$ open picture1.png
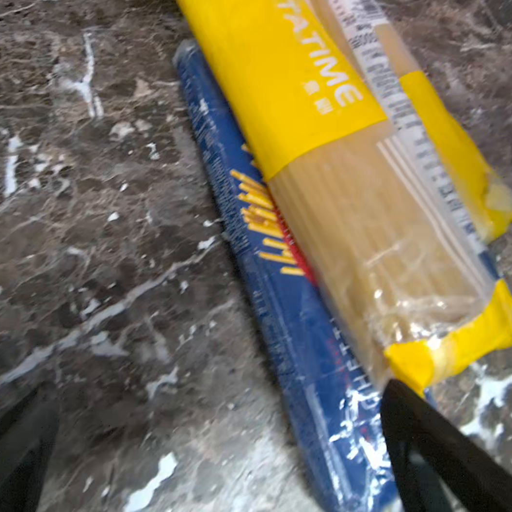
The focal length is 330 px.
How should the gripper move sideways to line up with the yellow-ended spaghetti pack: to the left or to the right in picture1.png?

right

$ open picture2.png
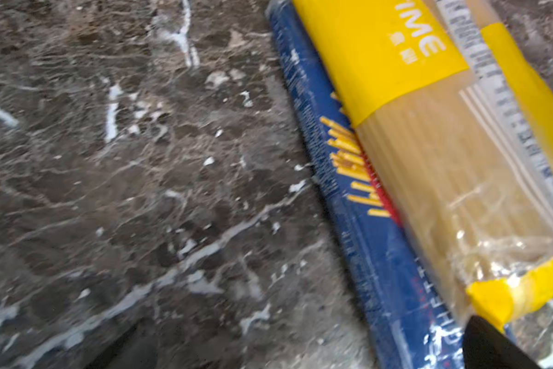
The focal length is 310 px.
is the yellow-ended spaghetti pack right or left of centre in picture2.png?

right

